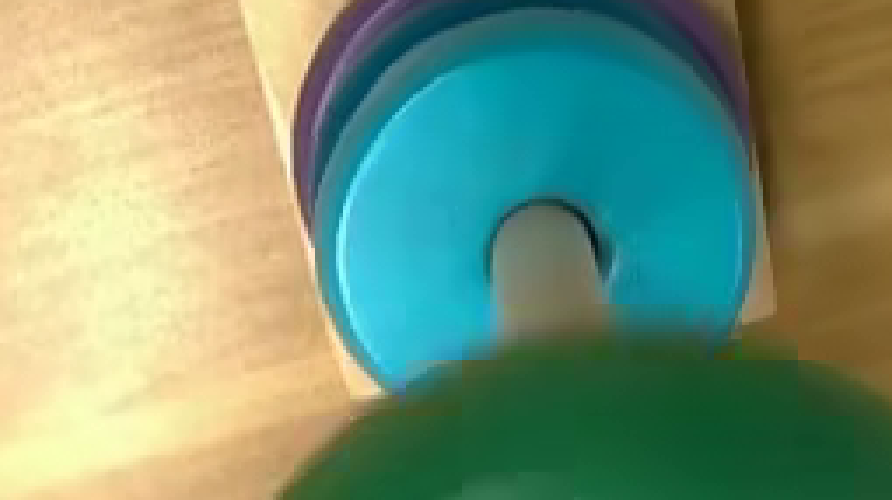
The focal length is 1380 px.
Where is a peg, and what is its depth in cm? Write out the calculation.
Position in the image: (543, 267)
Edges: (491, 276), (594, 259)
Size in pixels = sqrt((594 - 491)**2 + (276 - 259)**2) = 104 px
Physical size ~ 1.3 cm
Depth = focal length * physical size / size in pixels = 1380 * 1.3 / 104 = 17.2 cm
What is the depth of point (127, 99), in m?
0.255
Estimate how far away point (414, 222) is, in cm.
18.5
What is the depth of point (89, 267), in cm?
26.5
